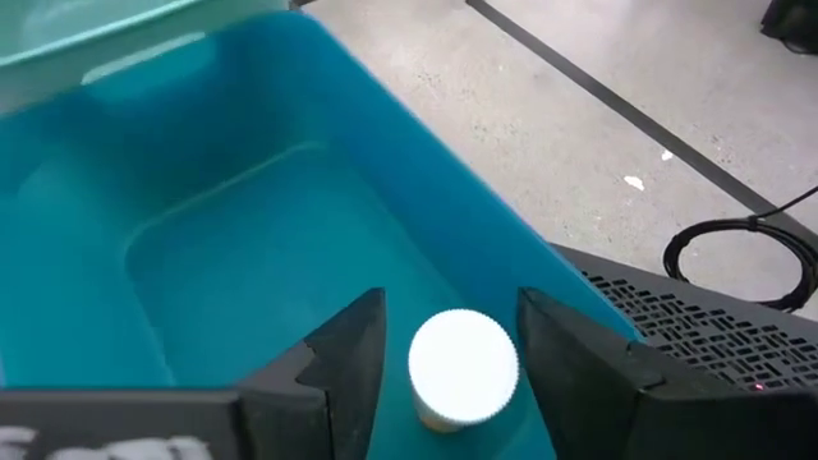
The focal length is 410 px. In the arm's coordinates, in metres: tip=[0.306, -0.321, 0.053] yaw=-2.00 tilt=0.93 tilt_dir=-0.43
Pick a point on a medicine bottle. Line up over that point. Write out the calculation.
Medicine bottle: at (463, 366)
Where the gripper would land: (438, 362)
Error right in the image ≈ 0.002 m
Error up in the image ≈ -0.019 m
Image right, in the arm's axes = (cos(yaw), sin(yaw)) = (cos(-2.00), sin(-2.00)) = (-0.416, -0.909)
Image up, in the arm's axes = (-sin(yaw), cos(yaw)) = (0.909, -0.416)
Move = error right × image right + error up × image up = 0.002 × (-0.416, -0.909) + (-0.019) × (0.909, -0.416) = (-0.018, 0.006) m
New position = tip + move = (0.306, -0.321) + (-0.018, 0.006) = (0.288, -0.315) m
Length of the move = √((-0.018)² + 0.006²) = 0.019 m
Lined up before moving (within 0.02 m)? 0.019 < 0.02, so yes
